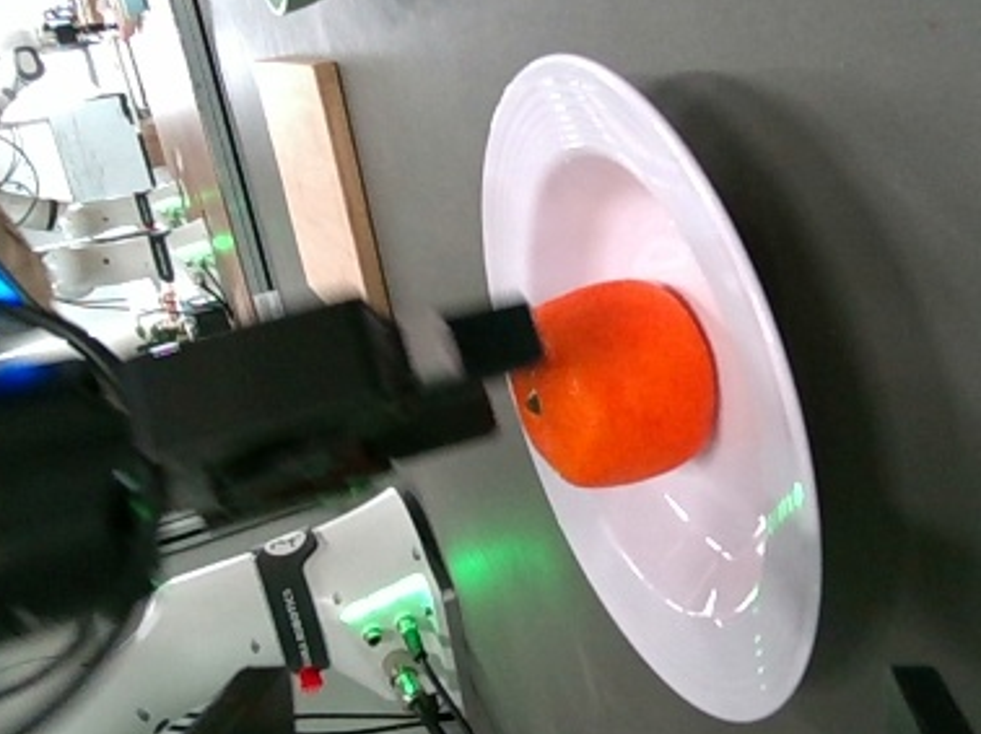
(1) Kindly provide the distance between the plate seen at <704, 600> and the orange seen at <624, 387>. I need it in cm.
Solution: The plate seen at <704, 600> and the orange seen at <624, 387> are 8.1 centimeters apart.
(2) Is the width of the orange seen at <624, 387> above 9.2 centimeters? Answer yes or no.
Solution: No.
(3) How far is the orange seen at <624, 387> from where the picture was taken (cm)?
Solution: Relative to the camera, the orange seen at <624, 387> sits at a depth of 30.3 centimeters.
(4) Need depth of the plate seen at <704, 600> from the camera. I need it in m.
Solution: The plate seen at <704, 600> sits 0.331 meters from the camera.
